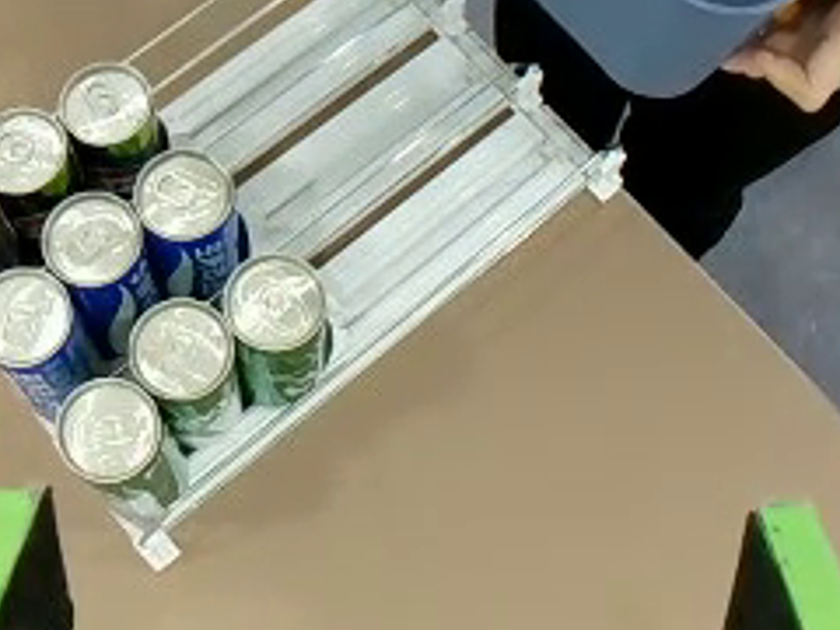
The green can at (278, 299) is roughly forty-seven millimetres across.
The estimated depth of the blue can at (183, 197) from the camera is six hundred thirty-nine millimetres.
